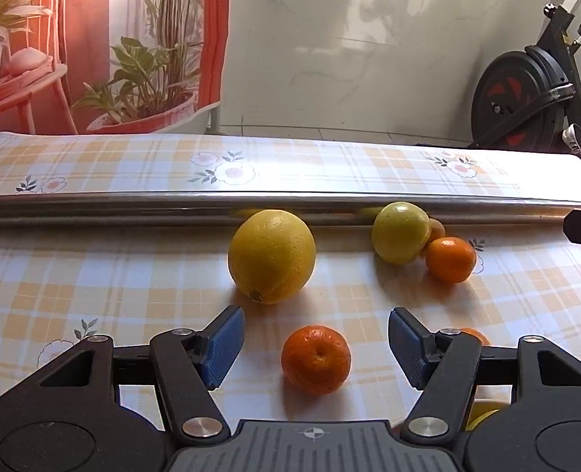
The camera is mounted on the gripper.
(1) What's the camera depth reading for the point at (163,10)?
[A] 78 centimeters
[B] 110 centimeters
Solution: A
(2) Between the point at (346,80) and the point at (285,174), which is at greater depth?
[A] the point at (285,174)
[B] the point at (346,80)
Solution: B
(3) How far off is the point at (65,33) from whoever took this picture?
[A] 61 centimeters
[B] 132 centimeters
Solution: A
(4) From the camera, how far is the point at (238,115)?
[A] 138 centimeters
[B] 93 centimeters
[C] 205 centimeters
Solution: A
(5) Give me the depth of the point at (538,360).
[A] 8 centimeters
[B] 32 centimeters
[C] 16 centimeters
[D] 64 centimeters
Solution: A
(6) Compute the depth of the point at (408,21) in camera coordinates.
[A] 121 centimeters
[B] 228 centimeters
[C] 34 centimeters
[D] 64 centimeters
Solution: A
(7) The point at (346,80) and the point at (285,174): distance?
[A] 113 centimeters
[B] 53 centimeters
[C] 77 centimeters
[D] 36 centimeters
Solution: A
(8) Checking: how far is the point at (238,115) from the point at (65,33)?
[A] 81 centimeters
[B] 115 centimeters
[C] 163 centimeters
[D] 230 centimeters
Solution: A
